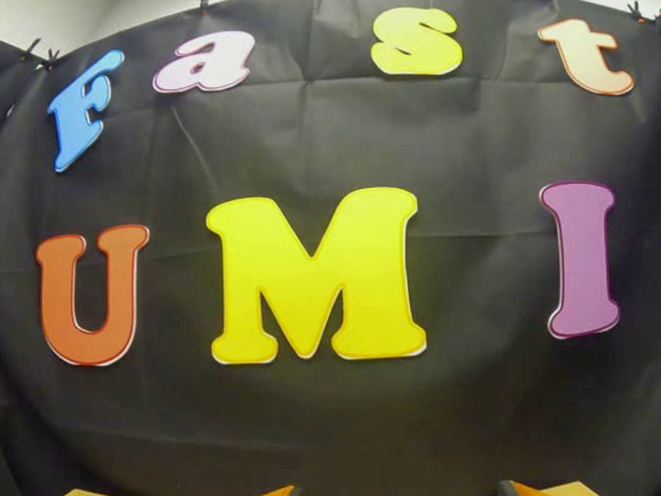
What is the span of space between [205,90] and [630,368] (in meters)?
1.070

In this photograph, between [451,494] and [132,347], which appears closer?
[451,494]

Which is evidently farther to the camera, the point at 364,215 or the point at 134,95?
the point at 134,95

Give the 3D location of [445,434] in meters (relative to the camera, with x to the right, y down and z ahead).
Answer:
(0.189, 0.358, 0.587)

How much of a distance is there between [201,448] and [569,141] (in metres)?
0.963

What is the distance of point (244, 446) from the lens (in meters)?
0.620

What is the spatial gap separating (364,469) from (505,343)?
1.158ft

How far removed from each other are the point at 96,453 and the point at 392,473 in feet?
2.052

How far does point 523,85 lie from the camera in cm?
69.7

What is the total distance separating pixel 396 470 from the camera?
588 mm

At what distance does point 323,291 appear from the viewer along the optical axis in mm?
644

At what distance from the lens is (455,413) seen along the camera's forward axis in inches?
23.23

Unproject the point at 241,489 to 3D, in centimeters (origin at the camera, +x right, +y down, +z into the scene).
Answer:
(-19.1, 49.5, 60.9)

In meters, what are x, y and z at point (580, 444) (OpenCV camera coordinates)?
(0.464, 0.409, 0.553)

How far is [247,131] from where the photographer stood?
0.735m

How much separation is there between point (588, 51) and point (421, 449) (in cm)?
103.9

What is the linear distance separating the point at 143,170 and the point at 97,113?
0.866 feet

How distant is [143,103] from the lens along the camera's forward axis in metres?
0.770

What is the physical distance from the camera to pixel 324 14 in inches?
31.21

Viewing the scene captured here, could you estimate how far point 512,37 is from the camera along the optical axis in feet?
2.399
